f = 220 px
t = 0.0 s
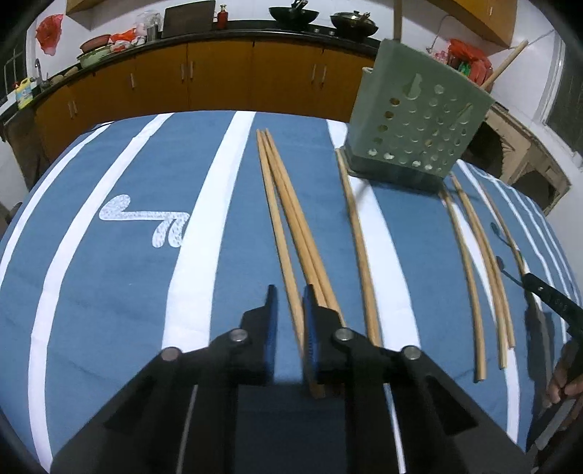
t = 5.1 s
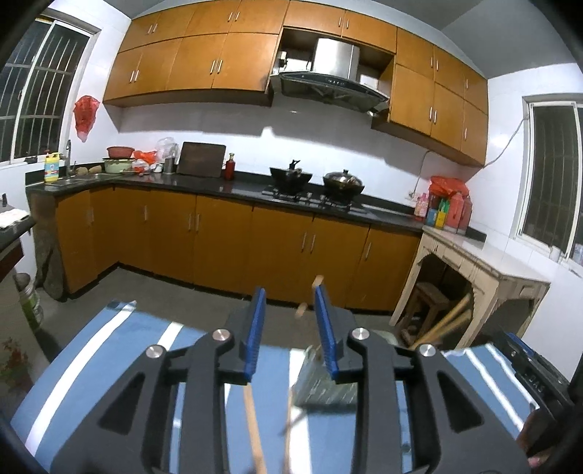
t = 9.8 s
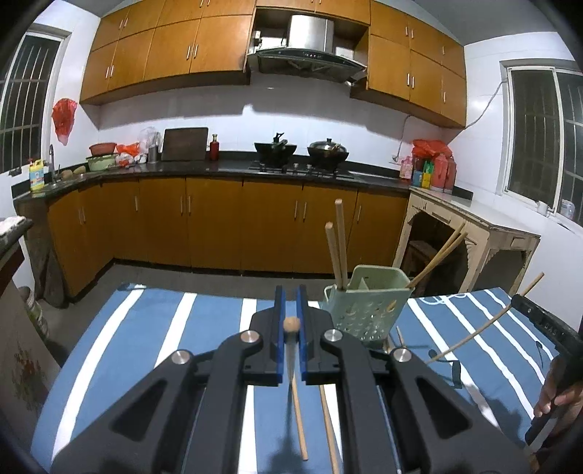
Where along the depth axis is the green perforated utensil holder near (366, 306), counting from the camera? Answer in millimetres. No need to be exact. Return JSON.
{"result_mm": 304}
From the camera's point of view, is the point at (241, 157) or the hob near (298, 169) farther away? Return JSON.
{"result": "point at (241, 157)"}
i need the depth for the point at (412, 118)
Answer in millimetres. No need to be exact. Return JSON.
{"result_mm": 1767}
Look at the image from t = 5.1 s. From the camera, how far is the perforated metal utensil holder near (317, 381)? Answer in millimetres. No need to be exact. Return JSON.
{"result_mm": 260}
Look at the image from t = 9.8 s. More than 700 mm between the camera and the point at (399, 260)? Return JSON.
{"result": true}
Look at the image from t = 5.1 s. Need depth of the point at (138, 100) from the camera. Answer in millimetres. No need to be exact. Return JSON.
{"result_mm": 1428}
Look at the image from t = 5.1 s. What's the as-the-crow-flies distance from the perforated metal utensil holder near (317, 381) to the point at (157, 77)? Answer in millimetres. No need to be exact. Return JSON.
{"result_mm": 2120}
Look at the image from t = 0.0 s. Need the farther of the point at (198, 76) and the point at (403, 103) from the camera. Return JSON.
{"result": "point at (198, 76)"}
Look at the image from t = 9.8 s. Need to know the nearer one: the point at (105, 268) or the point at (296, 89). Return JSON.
{"result": "point at (105, 268)"}
